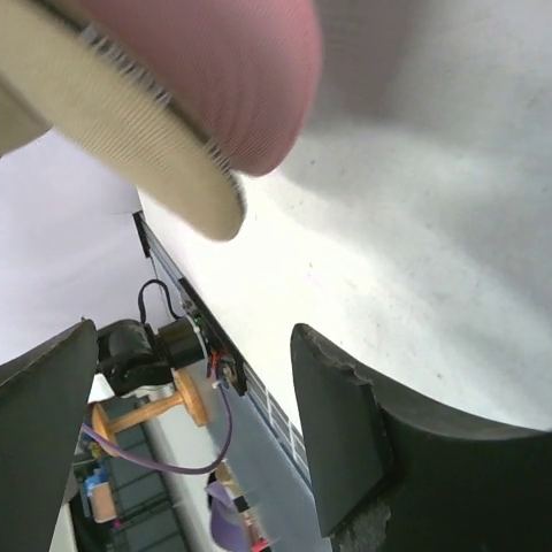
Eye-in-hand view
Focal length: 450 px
The camera sees the pink hat near (238, 60) at a depth of 10.6 centimeters.
In camera coordinates, the tan brim has a depth of 10.1 centimeters.
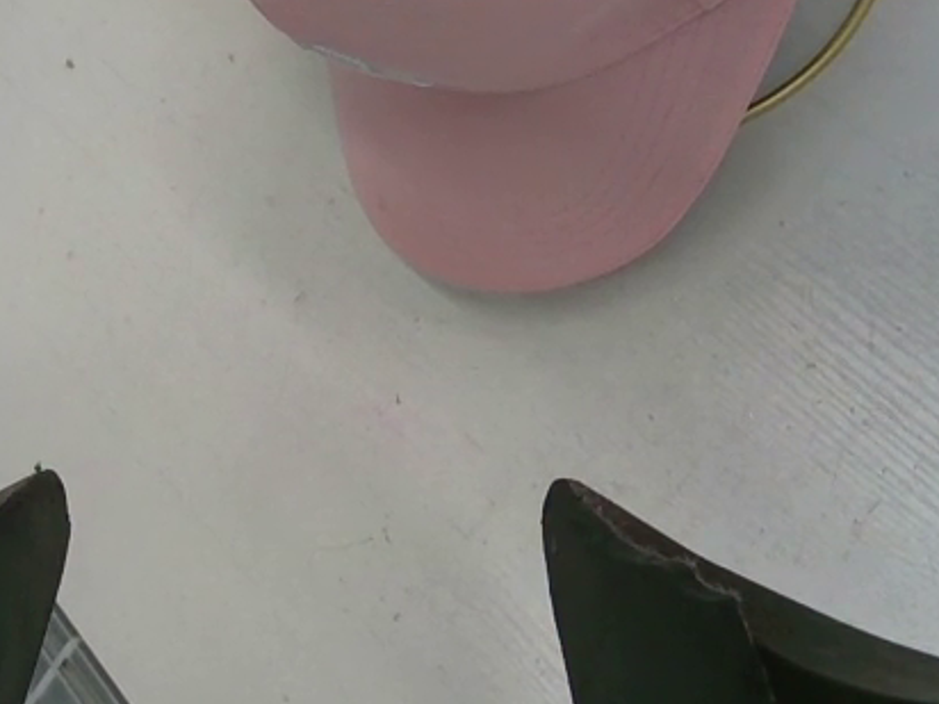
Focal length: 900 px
The camera sees the pink hat at a depth of 18.8 centimeters.
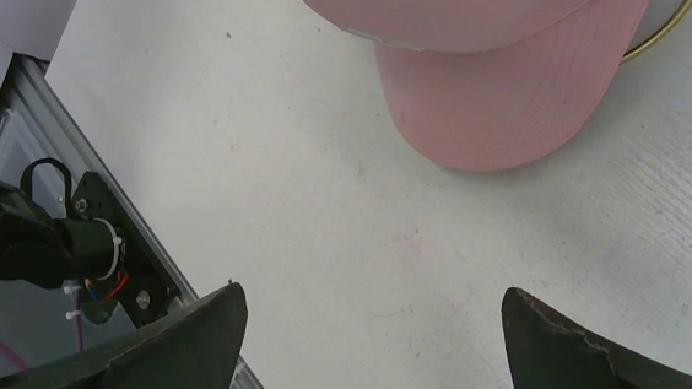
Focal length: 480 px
The camera sees the pink hat at a depth of 18.3 centimeters.
